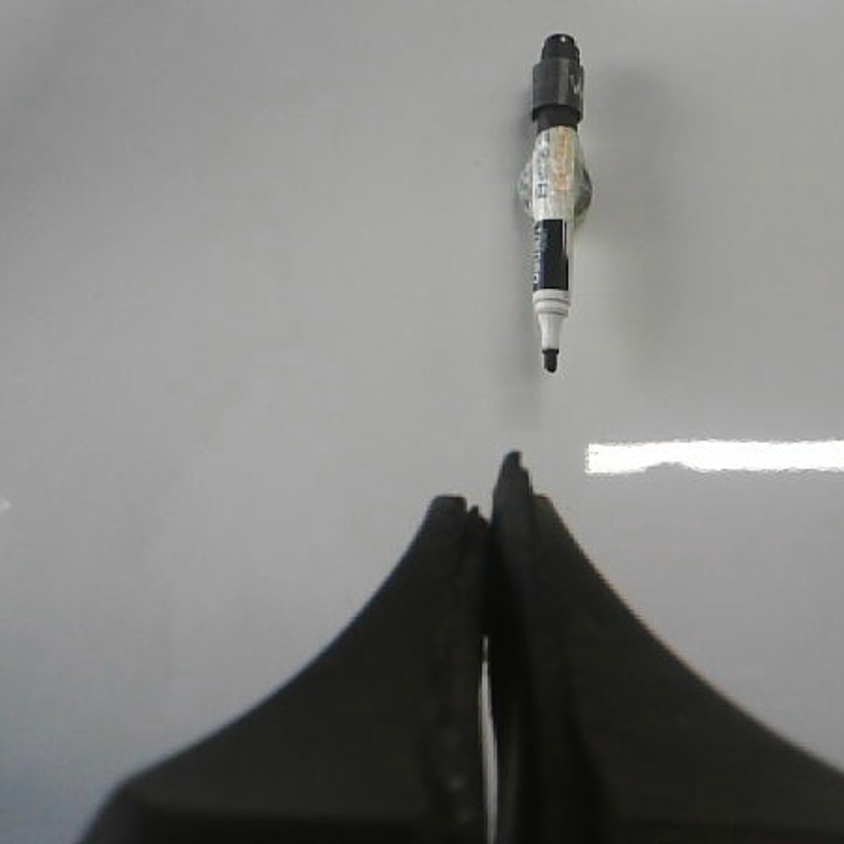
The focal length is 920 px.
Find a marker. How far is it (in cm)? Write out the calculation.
Position in the image: (561, 192)
Edges: (558, 34), (558, 361)
Apparent span = 361 − 34 = 327 px
Actual span ≈ 13.0 cm
Distance = focal length × actual span / apparent span = 920 × 13.0 / 327 = 36.6 cm
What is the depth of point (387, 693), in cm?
7.3
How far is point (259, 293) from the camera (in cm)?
37.6
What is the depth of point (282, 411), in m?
0.366
